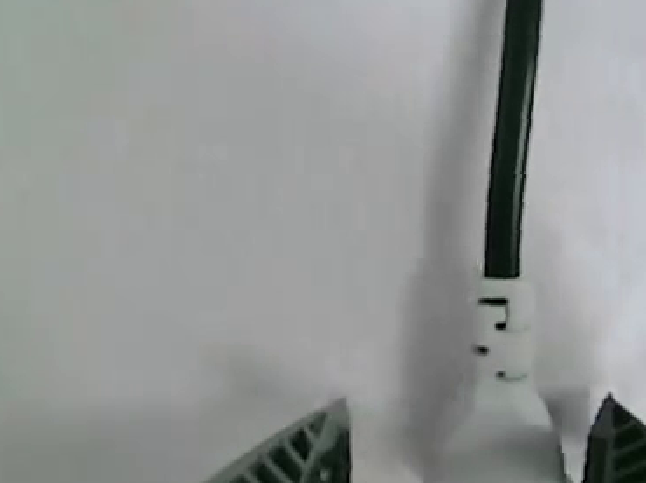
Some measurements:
In three-dimensional space, how far apart are point [11, 257] and point [341, 20]?
A. 1.1 inches
B. 4.6 inches
C. 1.7 inches
D. 2.8 inches
=> D
I'd like the distance from the camera to point [362, 115].
A. 8.2 inches
B. 5.2 inches
=> B
Depth reading at point [474, 190]?
A. 3.4 inches
B. 5.3 inches
=> B
I want to know how far point [641, 468] is from the camera.
A. 4.0 inches
B. 2.5 inches
=> A
What's the distance from my viewpoint to point [341, 20]?
A. 5.1 inches
B. 2.5 inches
C. 1.8 inches
D. 3.6 inches
=> A
Are the camera and point [11, 257] separated by more than 8 inches?
A. Yes
B. No
=> B
In this picture, how far from the camera is point [268, 415]?
A. 8.8 inches
B. 2.5 inches
C. 5.8 inches
D. 3.8 inches
=> C
Guess how far point [620, 302] is from the lens.
A. 10.8 inches
B. 2.5 inches
C. 1.2 inches
D. 5.2 inches
=> D
